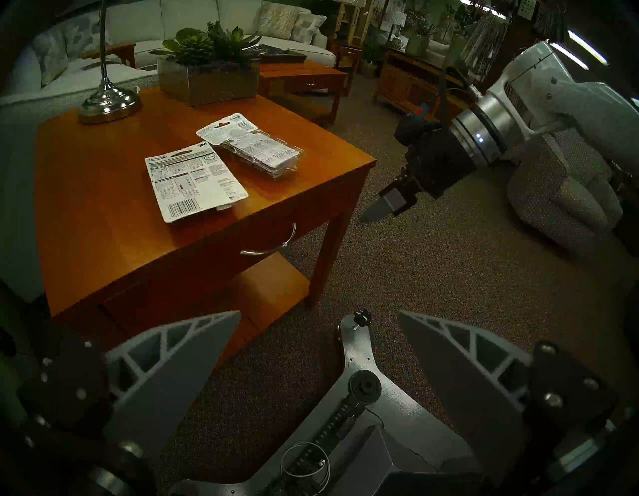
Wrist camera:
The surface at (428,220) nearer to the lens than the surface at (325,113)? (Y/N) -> Y
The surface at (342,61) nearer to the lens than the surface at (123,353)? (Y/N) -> N
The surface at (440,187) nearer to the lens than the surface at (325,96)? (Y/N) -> Y
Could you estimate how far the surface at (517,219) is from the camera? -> about 1.79 m
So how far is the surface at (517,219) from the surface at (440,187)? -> about 2.08 m
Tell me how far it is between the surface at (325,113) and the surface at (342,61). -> about 1.47 m
